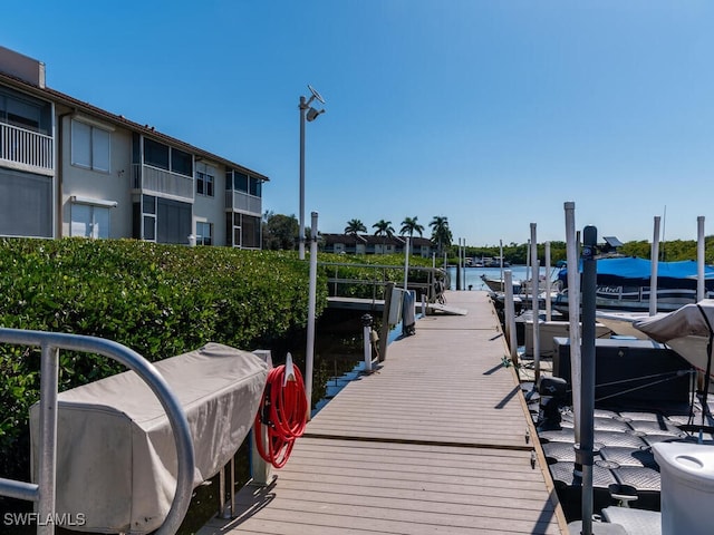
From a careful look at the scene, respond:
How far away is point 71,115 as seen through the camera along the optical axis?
16547 millimetres

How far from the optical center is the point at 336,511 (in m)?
3.51

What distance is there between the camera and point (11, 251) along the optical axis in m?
8.21

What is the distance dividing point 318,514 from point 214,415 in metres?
1.42

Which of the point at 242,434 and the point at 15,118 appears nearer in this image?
the point at 242,434

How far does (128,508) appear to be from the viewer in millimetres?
2027

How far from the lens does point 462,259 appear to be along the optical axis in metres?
31.7

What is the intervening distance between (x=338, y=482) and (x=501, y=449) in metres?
1.67

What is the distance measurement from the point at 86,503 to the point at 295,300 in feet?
32.6

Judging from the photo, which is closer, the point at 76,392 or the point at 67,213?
the point at 76,392

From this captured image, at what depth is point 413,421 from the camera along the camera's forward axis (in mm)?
5605

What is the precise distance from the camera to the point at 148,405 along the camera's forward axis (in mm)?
2258

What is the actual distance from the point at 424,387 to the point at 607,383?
7.95ft

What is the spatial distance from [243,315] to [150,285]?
2.38 meters

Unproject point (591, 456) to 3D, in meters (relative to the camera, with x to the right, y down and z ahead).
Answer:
(1.55, 1.25, 3.29)

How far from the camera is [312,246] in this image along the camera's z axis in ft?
16.5

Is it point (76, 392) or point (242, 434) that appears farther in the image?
point (242, 434)

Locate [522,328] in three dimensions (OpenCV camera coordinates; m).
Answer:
(4.81, 1.77, 14.47)

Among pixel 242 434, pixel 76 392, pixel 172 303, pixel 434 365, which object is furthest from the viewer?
pixel 434 365

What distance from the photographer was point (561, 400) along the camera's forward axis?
5.89 metres

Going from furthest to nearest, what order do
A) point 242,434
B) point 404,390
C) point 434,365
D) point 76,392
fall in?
point 434,365 → point 404,390 → point 242,434 → point 76,392

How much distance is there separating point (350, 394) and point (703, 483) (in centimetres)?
488

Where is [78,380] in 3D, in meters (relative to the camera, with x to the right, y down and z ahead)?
(-2.31, 0.94, 4.12)
